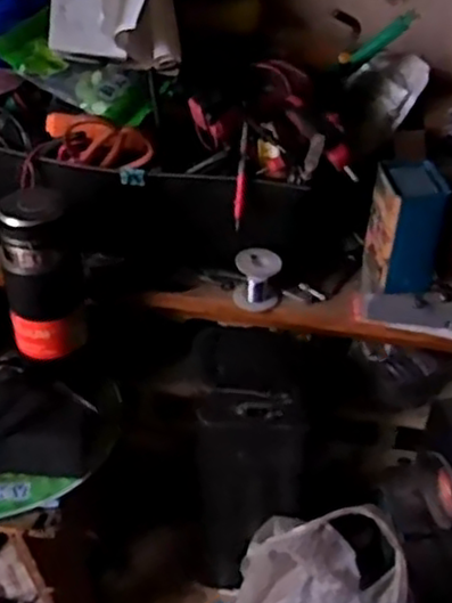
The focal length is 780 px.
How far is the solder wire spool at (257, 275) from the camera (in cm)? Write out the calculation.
Opposite edges: (257, 247), (257, 311)
Physical size: about 7.2 cm
Size in pixels = 311 - 247 = 64 px
Depth = focal length * physical size / size in pixels = 780 * 7.2 / 64 = 87.8 cm
